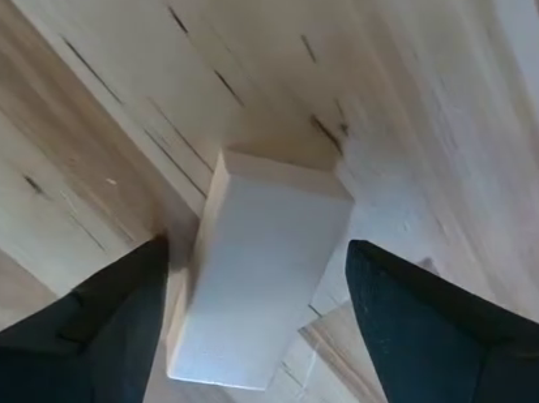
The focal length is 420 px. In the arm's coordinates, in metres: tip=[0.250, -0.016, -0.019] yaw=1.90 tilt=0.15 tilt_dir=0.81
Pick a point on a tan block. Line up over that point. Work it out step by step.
Tan block: at (261, 269)
Where the gripper would land: (265, 261)
Offset right in the picture: about -0.003 m
Offset up in the picture: about 0.009 m
Picture right, in the arm's axes = (cos(yaw), sin(yaw)) = (cos(1.90), sin(1.90)) = (-0.323, 0.946)
Picture up, in the arm's axes = (-sin(yaw), cos(yaw)) = (-0.946, -0.323)
Move = offset right * picture right + offset up * picture up = -0.003 * (-0.323, 0.946) + 0.009 * (-0.946, -0.323) = (-0.008, -0.006) m
New position = tip + move = (0.250, -0.016) + (-0.008, -0.006) = (0.242, -0.022) m
Length of the move = sqrt((-0.008)^2 + (-0.006)^2) = 0.010 m
Already lined up (within 0.02 m)? 0.010 < 0.02, so yes
